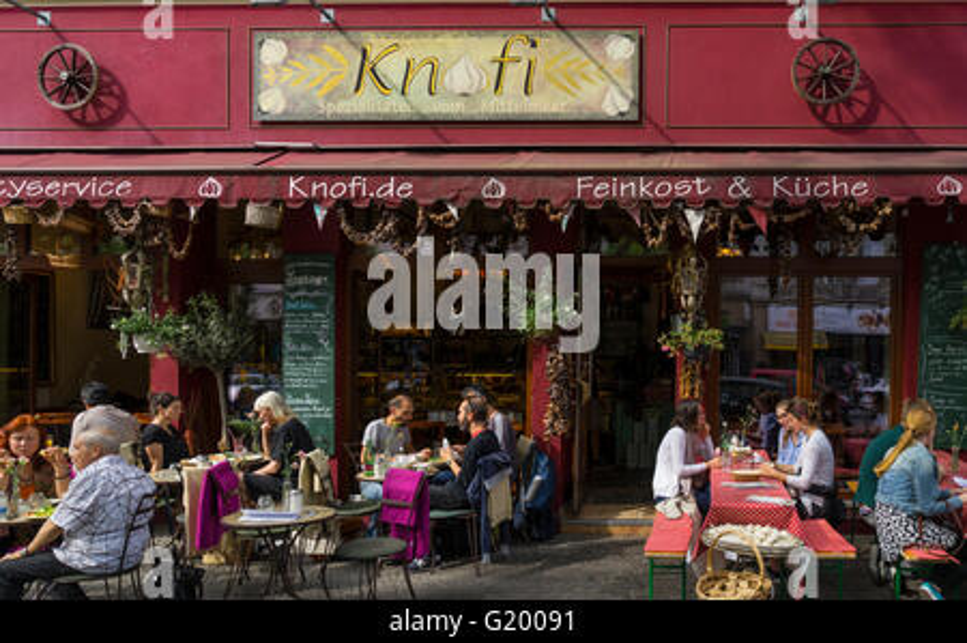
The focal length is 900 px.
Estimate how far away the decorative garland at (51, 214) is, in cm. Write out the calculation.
Edge pixels: (34, 214), (65, 214)
Actual size ≈ 31.4 cm
Apparent size = 65 - 34 = 31 px
Depth = focal length * actual size / apparent size = 900 * 31.4 / 31 = 911.6 cm
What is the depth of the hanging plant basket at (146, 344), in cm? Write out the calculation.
Edge pixels: (132, 344), (160, 347)
Actual size ≈ 29.6 cm
Apparent size = sqrt((160 - 132)^2 + (347 - 344)^2) = 28 px
Depth = focal length * actual size / apparent size = 900 * 29.6 / 28 = 951.4 cm
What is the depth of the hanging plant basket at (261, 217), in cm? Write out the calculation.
Edge pixels: (244, 215), (282, 215)
Actual size ≈ 39.3 cm
Apparent size = 282 - 244 = 38 px
Depth = focal length * actual size / apparent size = 900 * 39.3 / 38 = 930.8 cm
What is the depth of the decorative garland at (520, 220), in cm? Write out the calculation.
Edge pixels: (519, 204), (519, 233)
Actual size ≈ 29.1 cm
Apparent size = 233 - 204 = 29 px
Depth = focal length * actual size / apparent size = 900 * 29.1 / 29 = 903.1 cm
